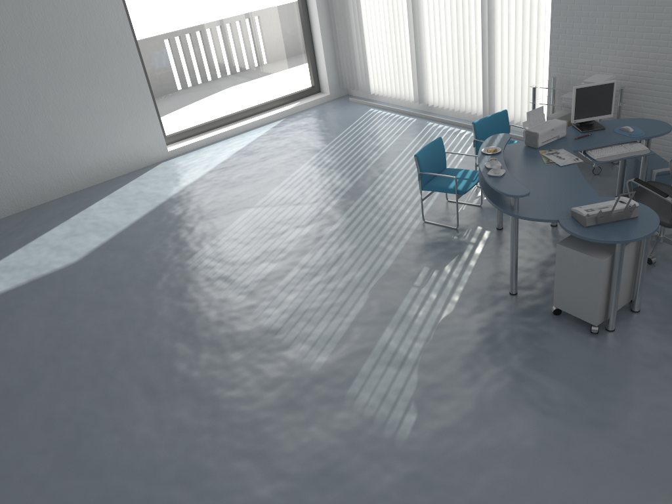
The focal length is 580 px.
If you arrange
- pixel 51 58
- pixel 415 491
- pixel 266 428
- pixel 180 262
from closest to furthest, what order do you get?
pixel 415 491
pixel 266 428
pixel 180 262
pixel 51 58

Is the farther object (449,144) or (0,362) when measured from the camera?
(449,144)

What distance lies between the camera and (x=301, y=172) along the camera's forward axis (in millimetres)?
7372

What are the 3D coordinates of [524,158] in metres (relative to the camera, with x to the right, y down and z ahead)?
(1.60, -0.79, 4.93)

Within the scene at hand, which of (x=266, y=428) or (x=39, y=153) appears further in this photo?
(x=39, y=153)

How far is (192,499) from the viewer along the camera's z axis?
336 centimetres

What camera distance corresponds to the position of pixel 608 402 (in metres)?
3.53

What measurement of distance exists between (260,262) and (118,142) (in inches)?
148

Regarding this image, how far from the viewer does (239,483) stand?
3.41m

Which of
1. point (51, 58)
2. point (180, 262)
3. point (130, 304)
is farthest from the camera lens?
point (51, 58)

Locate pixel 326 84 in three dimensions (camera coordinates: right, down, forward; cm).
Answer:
(-16, -285, 989)

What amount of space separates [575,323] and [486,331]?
0.63m

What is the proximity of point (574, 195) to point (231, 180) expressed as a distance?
449 cm

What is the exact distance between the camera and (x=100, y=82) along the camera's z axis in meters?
7.67

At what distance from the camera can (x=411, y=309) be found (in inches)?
181

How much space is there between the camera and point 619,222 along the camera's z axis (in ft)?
12.6

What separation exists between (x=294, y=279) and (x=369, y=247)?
81 cm

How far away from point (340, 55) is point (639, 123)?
18.2ft

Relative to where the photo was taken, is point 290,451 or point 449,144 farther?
point 449,144

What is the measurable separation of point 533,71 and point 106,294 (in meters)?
5.35

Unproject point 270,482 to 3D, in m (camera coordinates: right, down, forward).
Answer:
(-0.38, 1.34, 3.39)

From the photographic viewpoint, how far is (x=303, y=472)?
11.2 feet

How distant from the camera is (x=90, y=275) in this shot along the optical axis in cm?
585
